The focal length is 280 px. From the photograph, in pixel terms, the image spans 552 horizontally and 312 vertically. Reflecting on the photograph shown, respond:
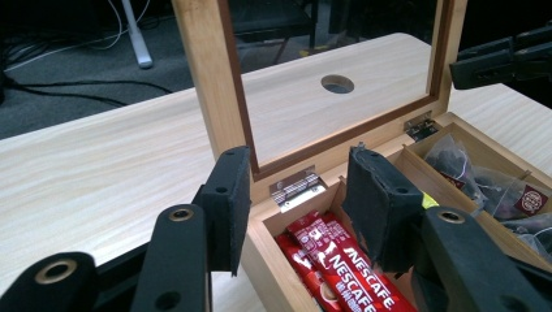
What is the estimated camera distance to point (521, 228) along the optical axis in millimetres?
209

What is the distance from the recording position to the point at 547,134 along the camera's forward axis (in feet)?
1.225

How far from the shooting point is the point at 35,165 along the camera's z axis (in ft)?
0.929

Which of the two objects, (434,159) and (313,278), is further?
(434,159)

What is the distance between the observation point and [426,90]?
0.255m

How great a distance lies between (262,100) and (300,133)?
0.036 m

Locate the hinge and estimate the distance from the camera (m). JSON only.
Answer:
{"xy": [296, 189], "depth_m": 0.196}

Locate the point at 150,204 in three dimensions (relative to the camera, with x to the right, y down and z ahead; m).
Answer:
(-0.117, 0.045, 0.263)

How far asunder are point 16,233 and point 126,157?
0.107 metres

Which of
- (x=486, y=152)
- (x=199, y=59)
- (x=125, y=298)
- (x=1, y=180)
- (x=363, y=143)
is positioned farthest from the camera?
(x=1, y=180)

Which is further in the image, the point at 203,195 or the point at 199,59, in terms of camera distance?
the point at 199,59

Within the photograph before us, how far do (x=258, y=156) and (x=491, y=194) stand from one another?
0.188 meters

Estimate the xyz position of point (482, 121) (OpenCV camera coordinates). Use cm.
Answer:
(28.3, -4.8, 38.4)

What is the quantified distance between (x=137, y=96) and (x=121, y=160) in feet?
3.924

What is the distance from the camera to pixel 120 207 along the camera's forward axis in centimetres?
25.8

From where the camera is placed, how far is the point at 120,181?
27.8 centimetres

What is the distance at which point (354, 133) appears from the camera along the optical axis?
0.714ft

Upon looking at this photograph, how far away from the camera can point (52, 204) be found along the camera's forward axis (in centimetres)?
25.6
